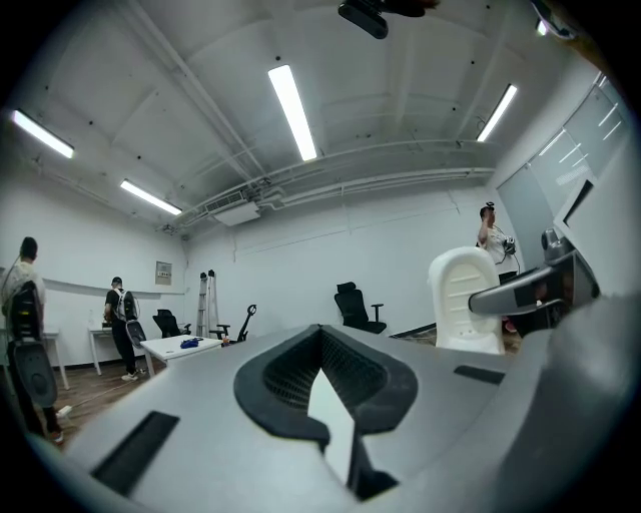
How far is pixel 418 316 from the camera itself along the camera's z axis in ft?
7.51

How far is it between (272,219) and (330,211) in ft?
4.10

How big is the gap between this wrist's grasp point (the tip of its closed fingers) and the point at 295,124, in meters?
1.92

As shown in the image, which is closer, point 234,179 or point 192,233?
point 234,179

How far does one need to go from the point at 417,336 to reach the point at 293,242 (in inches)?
111.41

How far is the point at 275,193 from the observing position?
262.9 centimetres

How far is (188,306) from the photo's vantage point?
3.02 meters

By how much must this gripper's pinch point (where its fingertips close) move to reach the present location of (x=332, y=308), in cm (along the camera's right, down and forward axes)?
(22.3, 92.0, 246.0)

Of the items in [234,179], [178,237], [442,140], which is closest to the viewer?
[442,140]

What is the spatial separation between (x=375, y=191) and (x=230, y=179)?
2938 mm

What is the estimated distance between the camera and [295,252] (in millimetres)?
2912

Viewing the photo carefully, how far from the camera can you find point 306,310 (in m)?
2.63

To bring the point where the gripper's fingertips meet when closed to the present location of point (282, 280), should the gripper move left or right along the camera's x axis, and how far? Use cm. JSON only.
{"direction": "left", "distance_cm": 70.0}

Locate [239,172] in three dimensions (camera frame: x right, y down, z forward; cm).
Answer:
(-138.9, -141.6, 229.1)

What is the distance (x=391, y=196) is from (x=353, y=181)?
1.02 meters

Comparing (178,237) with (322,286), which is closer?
(322,286)

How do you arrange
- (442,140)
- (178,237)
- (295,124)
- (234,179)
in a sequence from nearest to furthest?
(295,124)
(442,140)
(234,179)
(178,237)

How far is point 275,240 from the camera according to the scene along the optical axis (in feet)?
9.98

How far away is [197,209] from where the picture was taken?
8.871 feet

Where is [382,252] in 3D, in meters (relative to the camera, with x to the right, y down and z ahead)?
(1.157, -0.005, 2.642)

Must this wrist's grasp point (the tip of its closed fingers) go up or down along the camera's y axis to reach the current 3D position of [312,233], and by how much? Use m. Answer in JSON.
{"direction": "up", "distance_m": 0.435}

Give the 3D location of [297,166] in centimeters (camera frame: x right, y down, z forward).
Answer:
(-40.1, -165.7, 264.2)

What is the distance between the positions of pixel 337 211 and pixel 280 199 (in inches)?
44.36

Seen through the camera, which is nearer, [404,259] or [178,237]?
[404,259]

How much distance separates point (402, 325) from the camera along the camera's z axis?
231.2 centimetres

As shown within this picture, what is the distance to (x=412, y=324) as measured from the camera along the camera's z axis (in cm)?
228.1

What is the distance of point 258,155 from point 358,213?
2.17 metres
